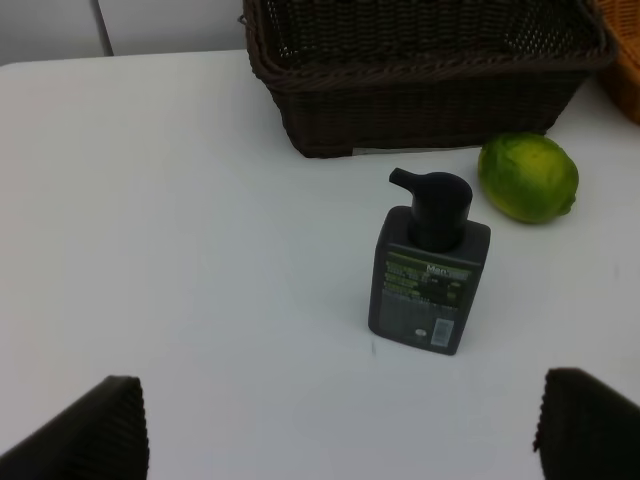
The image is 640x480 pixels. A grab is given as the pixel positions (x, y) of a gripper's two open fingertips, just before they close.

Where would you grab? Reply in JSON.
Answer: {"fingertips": [[472, 182], [584, 179]]}

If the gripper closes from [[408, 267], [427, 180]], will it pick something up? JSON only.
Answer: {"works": true}

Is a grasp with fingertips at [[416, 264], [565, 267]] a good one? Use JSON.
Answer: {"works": false, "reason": "slips"}

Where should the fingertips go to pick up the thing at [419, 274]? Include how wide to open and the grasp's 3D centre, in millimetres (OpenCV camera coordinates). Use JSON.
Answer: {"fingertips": [[357, 226], [500, 235]], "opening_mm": 82, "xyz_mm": [60, -7, 351]}

